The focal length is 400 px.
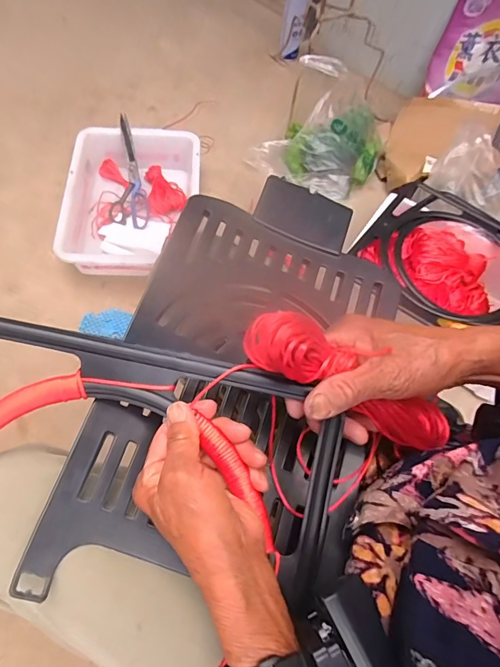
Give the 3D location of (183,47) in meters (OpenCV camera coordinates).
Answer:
(-0.247, -0.977, 1.469)

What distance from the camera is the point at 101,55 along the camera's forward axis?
1381mm

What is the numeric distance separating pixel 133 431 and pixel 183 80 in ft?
4.581

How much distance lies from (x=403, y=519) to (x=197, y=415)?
158 millimetres

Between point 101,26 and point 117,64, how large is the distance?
0.260 m

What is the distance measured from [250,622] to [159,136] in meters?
1.098

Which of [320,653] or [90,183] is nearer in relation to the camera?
[320,653]

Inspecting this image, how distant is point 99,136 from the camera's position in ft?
3.395

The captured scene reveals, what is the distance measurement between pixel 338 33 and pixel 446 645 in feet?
5.302

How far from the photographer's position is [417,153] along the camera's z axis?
1168 mm

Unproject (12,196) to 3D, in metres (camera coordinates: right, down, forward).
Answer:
(-0.643, -0.360, 1.038)

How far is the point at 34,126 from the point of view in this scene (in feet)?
3.888

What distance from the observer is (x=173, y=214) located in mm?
1034

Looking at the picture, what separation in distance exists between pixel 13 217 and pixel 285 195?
86.0 cm

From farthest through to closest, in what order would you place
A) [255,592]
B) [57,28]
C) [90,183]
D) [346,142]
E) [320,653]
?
[57,28] > [346,142] > [90,183] > [255,592] > [320,653]

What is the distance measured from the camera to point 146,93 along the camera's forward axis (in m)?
1.316

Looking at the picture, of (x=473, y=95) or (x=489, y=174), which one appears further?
(x=473, y=95)

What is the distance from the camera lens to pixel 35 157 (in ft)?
3.710

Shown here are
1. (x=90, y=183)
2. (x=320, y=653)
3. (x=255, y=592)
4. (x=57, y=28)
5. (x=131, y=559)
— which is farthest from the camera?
(x=57, y=28)

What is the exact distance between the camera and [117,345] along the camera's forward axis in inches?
11.72

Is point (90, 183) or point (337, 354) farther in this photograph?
point (90, 183)

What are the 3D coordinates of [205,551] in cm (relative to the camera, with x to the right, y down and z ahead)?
(-2.7, 13.1, 22.5)

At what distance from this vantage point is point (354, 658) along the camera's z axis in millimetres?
207
